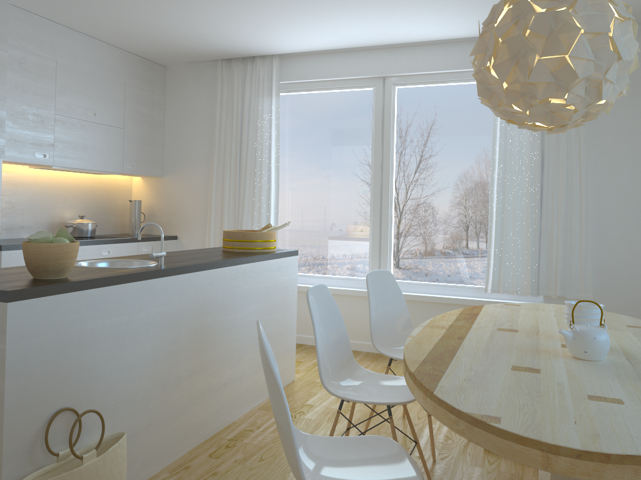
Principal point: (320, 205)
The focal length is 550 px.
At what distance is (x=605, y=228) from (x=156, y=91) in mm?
4305

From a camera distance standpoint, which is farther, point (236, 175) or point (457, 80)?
point (236, 175)

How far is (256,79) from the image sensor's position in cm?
530

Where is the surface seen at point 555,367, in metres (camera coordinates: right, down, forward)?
(0.80, 0.55, 1.88)

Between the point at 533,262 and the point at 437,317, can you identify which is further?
the point at 533,262

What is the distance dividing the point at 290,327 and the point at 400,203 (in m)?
1.61

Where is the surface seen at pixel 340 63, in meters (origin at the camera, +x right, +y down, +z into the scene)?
(0.19, -1.30, 5.07)

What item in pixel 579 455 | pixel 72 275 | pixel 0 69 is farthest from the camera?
pixel 0 69

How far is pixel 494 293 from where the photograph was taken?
4.60m

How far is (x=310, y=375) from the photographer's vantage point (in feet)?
13.7

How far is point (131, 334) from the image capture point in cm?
240

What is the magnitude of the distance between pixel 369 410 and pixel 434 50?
2.99 metres

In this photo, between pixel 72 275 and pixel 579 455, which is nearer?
pixel 579 455

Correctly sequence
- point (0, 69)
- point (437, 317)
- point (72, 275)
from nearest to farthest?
point (72, 275)
point (437, 317)
point (0, 69)

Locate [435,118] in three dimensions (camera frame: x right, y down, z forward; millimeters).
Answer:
(1003, -758, 4835)

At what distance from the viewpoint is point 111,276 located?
2274 millimetres

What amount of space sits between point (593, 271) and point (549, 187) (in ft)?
2.39

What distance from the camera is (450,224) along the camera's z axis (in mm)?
4774

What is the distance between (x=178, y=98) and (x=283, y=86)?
1166mm

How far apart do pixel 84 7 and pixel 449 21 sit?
2731 millimetres

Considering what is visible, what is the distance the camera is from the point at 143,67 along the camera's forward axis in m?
5.43

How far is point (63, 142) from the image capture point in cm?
454

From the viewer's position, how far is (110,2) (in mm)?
3989
